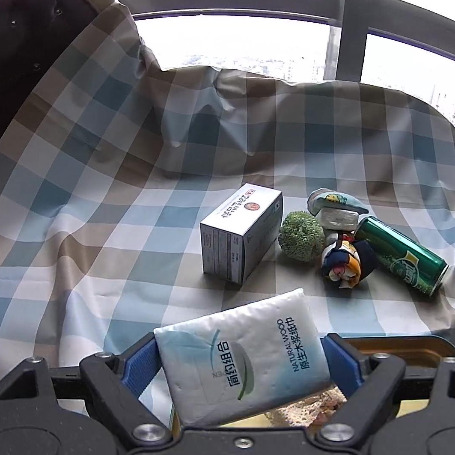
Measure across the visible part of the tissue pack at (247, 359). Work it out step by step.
Actual span ≈ 6.6 cm
Edges: (167, 382), (319, 340)
Span in the image = √((319 - 167)² + (382 - 340)²) = 158 px
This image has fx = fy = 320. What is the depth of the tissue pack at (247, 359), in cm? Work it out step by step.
Distance = focal length · actual span / span in the image = 320 · 6.6 / 158 = 13.4 cm
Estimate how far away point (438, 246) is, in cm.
48.8
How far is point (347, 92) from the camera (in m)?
0.598
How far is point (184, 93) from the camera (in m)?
0.582
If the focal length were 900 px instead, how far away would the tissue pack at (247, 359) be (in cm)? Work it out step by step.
Distance = focal length · actual span / span in the image = 900 · 6.6 / 158 = 37.6 cm
